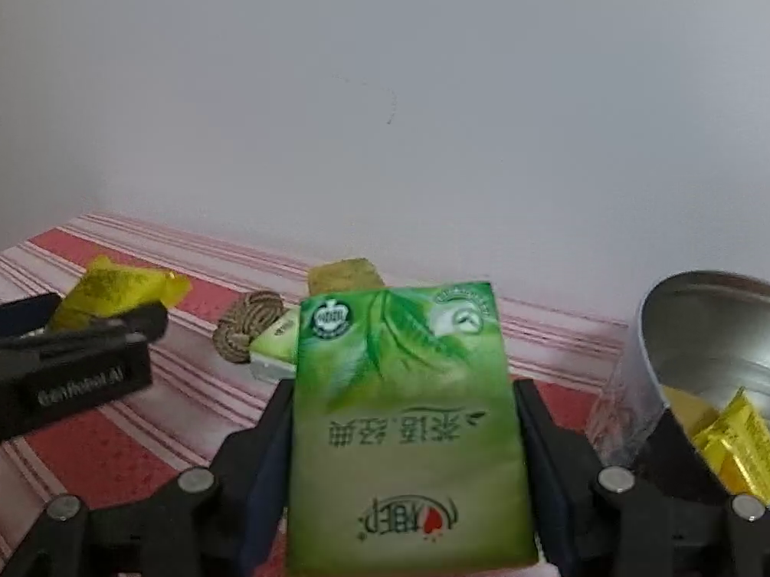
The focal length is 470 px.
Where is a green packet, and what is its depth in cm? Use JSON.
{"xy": [406, 471], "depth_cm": 8.8}
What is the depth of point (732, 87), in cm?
28.1
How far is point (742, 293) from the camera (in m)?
0.244
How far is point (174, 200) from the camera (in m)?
0.542
